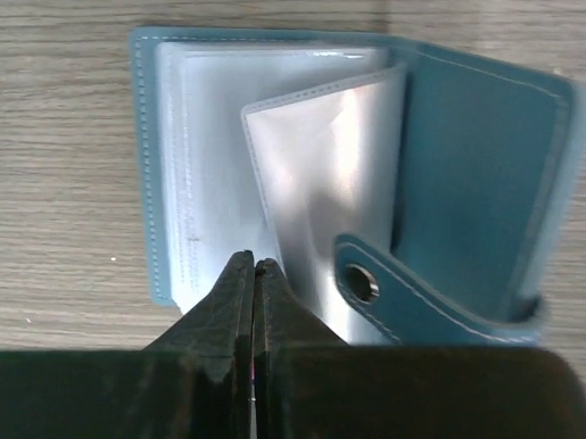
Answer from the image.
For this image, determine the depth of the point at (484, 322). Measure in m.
0.092
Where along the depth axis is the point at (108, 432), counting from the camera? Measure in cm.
3.0
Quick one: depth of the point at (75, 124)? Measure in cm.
16.7
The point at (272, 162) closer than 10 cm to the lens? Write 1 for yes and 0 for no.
0
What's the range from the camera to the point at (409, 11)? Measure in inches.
5.9
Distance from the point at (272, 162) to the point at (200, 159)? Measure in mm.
27
